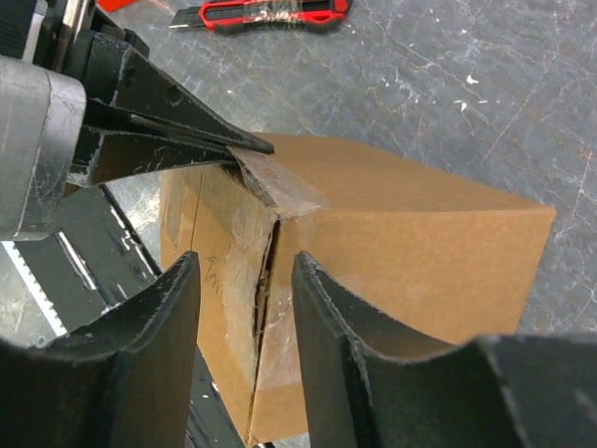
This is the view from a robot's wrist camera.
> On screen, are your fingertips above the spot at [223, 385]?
Yes.
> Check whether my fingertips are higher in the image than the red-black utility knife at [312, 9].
No.
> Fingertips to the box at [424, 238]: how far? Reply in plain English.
It measures 8.4 cm.
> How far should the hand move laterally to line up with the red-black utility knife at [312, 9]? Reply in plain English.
Roughly 6.0 cm right.
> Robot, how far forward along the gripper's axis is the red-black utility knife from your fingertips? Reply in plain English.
About 32.0 cm, forward only.
